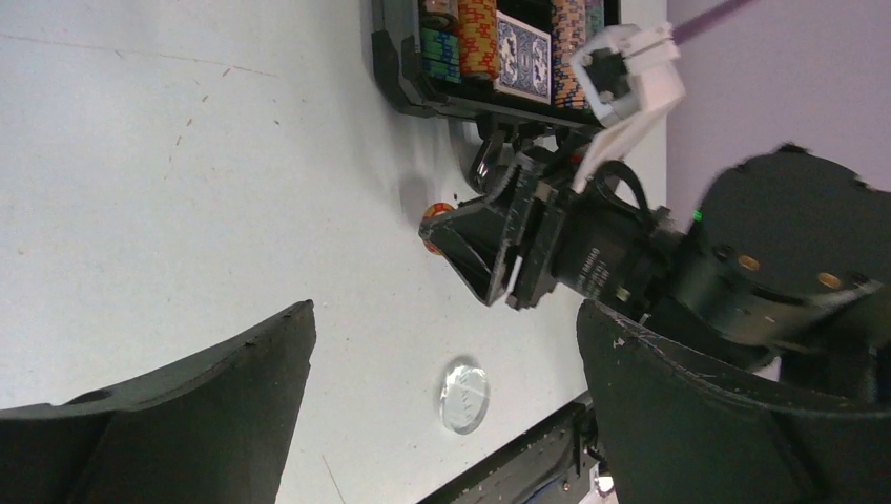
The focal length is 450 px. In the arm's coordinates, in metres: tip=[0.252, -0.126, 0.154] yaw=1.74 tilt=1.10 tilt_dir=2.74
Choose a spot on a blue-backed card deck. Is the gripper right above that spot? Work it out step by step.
Blue-backed card deck: pixel (524, 42)
Going straight down, the gripper lands at: (249, 283)
Gap right in the image ~ 0.234 m
Gap up in the image ~ 0.200 m
Image right, in the arm's axes = (cos(yaw), sin(yaw)) = (cos(1.74), sin(1.74)) = (-0.168, 0.986)
Image up, in the arm's axes = (-sin(yaw), cos(yaw)) = (-0.986, -0.168)
Move = gap right * image right + gap up * image up = 0.234 * (-0.168, 0.986) + 0.200 * (-0.986, -0.168) = (-0.237, 0.197) m
New position = tip + move = (0.252, -0.126) + (-0.237, 0.197) = (0.015, 0.071) m
Length of the move = sqrt((-0.237)**2 + 0.197**2) = 0.308 m
Lined up (within 0.02 m)? 0.308 >= 0.02, so no
